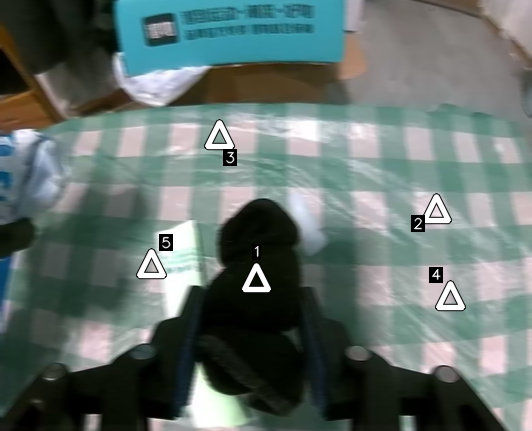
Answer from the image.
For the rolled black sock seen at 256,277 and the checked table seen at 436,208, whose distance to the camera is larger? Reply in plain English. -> The checked table is farther.
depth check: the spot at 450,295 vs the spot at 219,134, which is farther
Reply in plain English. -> Probably the spot at 219,134.
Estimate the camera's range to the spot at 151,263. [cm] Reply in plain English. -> Its depth is about 25.4 centimetres.
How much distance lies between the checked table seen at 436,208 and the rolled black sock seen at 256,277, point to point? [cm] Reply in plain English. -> 22.0 centimetres or so.
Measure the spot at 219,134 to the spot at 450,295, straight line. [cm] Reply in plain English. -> Best guess: 26.6 centimetres.
